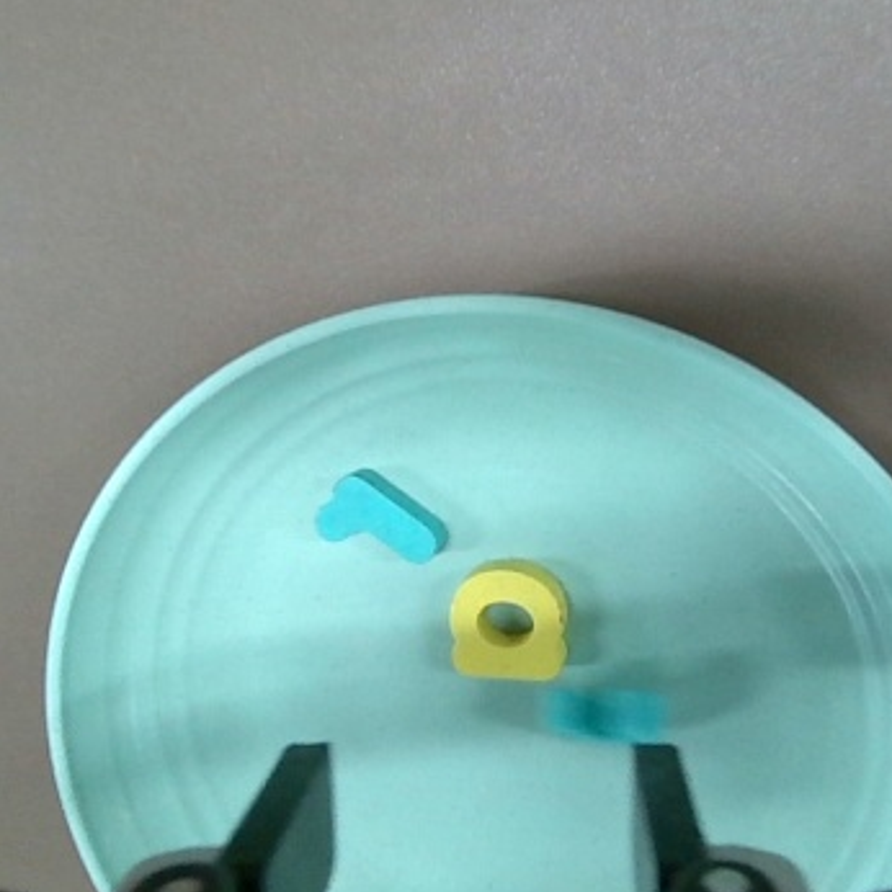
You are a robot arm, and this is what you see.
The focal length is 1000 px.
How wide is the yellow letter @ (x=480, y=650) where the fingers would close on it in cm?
2.3
